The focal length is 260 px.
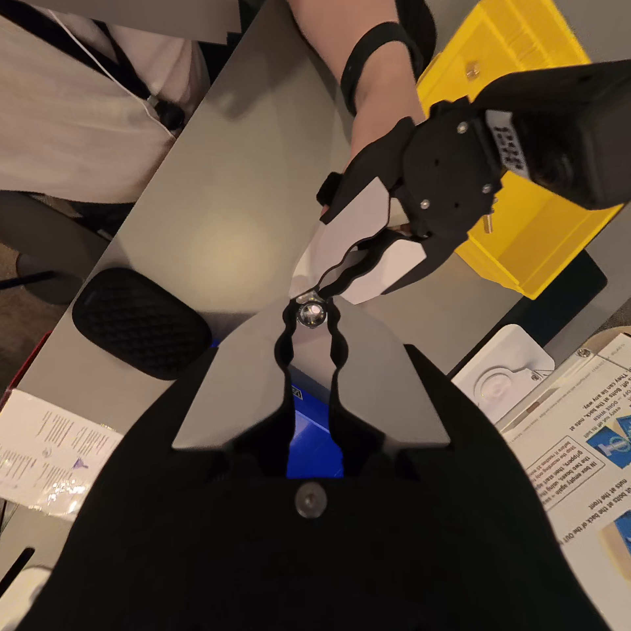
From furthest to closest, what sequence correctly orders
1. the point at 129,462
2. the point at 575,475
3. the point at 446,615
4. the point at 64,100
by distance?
the point at 575,475
the point at 64,100
the point at 129,462
the point at 446,615

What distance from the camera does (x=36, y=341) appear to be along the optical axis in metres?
1.061

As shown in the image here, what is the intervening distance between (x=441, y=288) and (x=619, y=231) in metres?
0.332

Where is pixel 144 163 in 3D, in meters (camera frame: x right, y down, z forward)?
(-0.232, -0.206, 0.358)

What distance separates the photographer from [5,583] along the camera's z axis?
0.554 m

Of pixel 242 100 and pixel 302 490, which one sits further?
pixel 242 100

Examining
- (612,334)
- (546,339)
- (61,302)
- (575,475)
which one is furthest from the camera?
(61,302)

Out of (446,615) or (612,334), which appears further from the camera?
(612,334)

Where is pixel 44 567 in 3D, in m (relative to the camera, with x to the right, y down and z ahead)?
(-0.567, 0.527, 0.554)

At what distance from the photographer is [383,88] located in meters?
0.197

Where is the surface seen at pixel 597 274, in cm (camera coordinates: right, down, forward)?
(51.3, -7.4, 48.2)

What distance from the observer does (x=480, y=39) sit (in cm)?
32.9

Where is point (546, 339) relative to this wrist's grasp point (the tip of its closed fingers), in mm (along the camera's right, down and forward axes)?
(445, 52, 364)

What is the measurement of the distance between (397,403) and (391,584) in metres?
0.039

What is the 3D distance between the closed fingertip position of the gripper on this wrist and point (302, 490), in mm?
102

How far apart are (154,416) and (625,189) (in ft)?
0.558

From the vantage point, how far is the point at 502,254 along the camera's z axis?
17.48 inches

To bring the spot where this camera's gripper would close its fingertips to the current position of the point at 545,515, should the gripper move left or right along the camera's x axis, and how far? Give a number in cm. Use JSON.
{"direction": "right", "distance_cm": 4.7}

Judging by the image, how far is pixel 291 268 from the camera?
1.361ft

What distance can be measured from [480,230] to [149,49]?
1.596 feet

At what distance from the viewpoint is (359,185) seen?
0.154 m

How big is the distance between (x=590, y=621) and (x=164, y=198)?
0.461 meters

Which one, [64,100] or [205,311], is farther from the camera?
[205,311]

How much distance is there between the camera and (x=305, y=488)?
5.2 cm

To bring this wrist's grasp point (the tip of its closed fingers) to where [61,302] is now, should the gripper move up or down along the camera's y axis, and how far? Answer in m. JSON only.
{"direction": "up", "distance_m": 0.043}

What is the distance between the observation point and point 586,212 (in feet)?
1.203

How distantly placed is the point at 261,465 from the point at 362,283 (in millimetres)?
406
